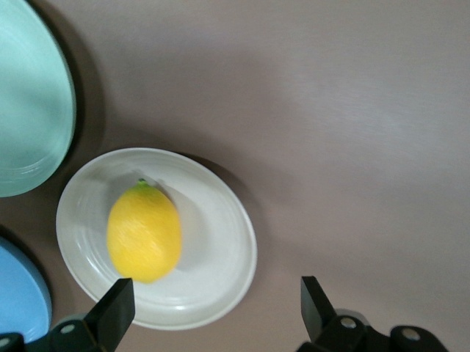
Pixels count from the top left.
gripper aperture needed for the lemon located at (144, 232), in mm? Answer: 74 mm
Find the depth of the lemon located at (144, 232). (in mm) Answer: 225 mm
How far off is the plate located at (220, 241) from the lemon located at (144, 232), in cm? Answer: 7.5 cm
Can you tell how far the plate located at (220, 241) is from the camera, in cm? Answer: 27.0 cm
